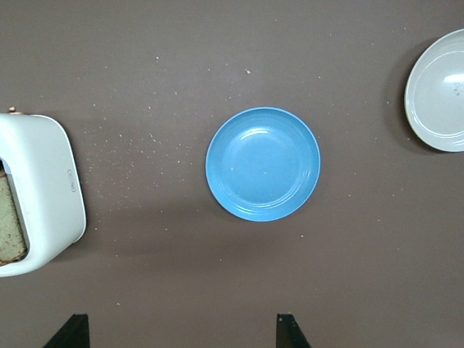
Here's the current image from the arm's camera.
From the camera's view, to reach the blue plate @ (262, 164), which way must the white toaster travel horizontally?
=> Right
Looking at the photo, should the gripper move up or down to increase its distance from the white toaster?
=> Down
